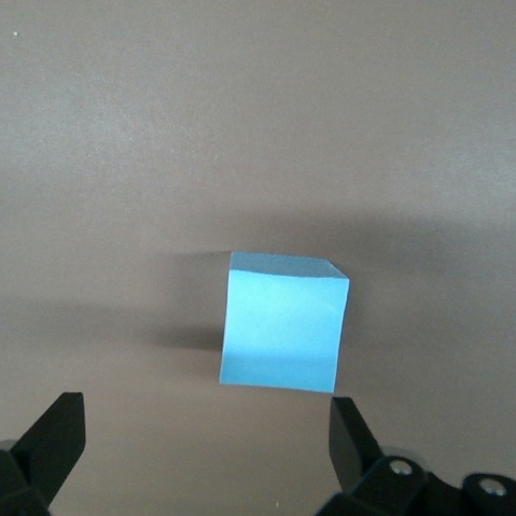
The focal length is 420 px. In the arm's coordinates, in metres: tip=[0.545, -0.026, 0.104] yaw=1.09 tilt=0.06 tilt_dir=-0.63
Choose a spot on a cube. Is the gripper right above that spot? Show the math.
Cube: pixel (281, 321)
Spot straight below the gripper: (219, 336)
Error right in the picture: about 0.034 m
Error up in the picture: about 0.027 m
Picture right, in the arm's axes = (cos(yaw), sin(yaw)) = (cos(1.09), sin(1.09)) = (0.462, 0.887)
Picture up, in the arm's axes = (-sin(yaw), cos(yaw)) = (-0.887, 0.462)
Move = error right * picture right + error up * picture up = 0.034 * (0.462, 0.887) + 0.027 * (-0.887, 0.462) = (-0.008, 0.043) m
Target = tip + move = (0.545, -0.026) + (-0.008, 0.043) = (0.537, 0.017) m
Distance to move = sqrt((-0.008)^2 + 0.043^2) = 0.044 m
Lined up (within 0.02 m)? 0.044 >= 0.02, so no
